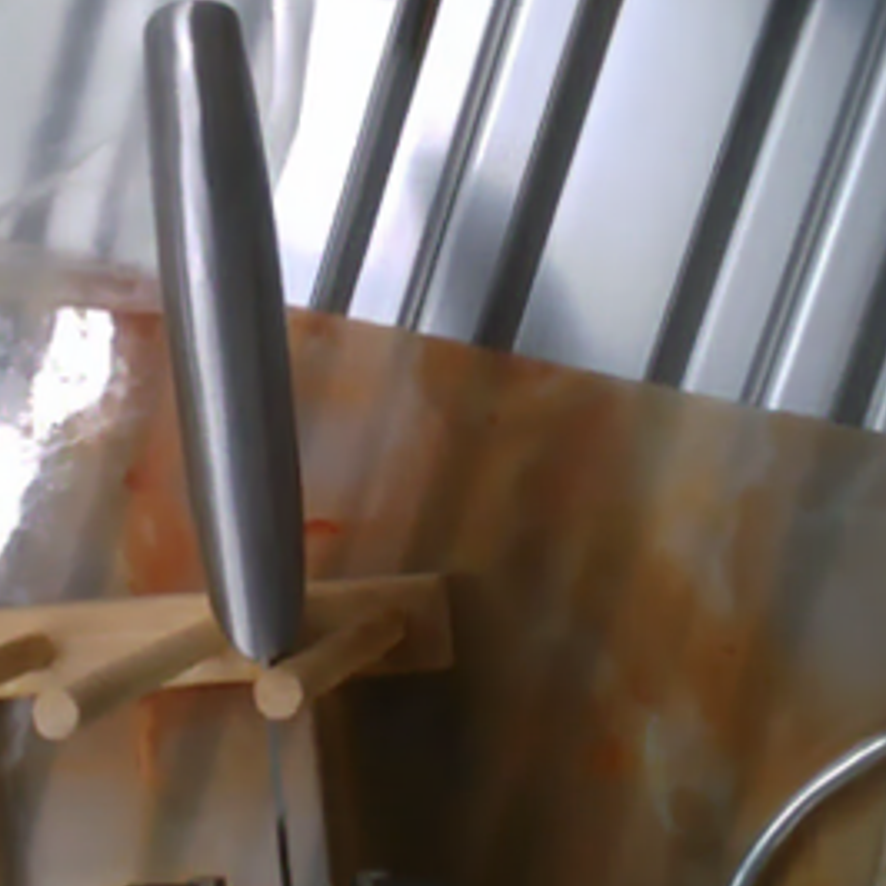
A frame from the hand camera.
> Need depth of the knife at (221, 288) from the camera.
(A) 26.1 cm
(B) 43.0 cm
A
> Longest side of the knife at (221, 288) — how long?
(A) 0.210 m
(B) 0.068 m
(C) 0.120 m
C
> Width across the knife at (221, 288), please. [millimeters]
20 mm
